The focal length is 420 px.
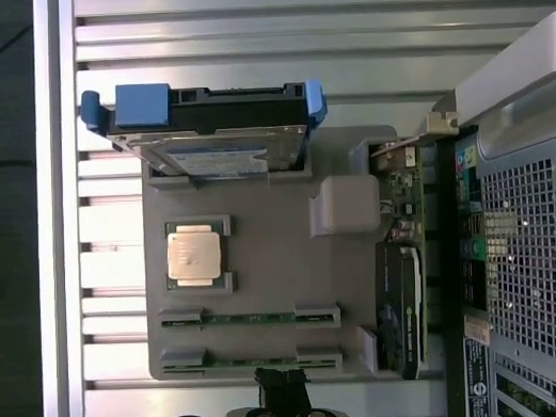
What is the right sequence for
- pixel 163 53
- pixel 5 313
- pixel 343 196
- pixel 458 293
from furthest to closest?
pixel 5 313
pixel 163 53
pixel 458 293
pixel 343 196

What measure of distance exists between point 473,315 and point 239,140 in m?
0.23

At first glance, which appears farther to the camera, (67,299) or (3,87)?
(3,87)

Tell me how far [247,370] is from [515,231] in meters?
0.22

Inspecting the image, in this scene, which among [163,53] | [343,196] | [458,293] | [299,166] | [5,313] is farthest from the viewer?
[5,313]

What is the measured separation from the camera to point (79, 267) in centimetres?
35.5

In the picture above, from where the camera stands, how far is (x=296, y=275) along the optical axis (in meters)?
0.35

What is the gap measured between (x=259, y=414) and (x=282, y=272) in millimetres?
242

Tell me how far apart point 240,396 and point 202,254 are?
0.13 m

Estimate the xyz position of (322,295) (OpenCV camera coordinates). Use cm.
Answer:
(3.7, 7.3, 34.8)

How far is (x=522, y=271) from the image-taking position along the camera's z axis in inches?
10.44

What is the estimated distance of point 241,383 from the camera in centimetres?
35.0

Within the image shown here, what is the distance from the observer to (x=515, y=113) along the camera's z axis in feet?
0.94

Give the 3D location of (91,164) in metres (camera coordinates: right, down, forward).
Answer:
(-0.163, -0.038, 0.362)

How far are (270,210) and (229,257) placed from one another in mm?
52

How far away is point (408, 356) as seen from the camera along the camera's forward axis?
278 millimetres

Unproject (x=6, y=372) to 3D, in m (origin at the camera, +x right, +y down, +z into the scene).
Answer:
(-0.792, 0.480, 1.162)

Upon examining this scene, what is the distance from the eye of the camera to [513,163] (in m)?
0.27

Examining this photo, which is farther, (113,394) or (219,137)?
(113,394)

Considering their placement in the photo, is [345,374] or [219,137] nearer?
[219,137]

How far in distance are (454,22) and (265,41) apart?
0.545ft

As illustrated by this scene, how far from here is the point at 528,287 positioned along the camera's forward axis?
0.26 m

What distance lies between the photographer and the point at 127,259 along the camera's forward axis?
14.00 inches
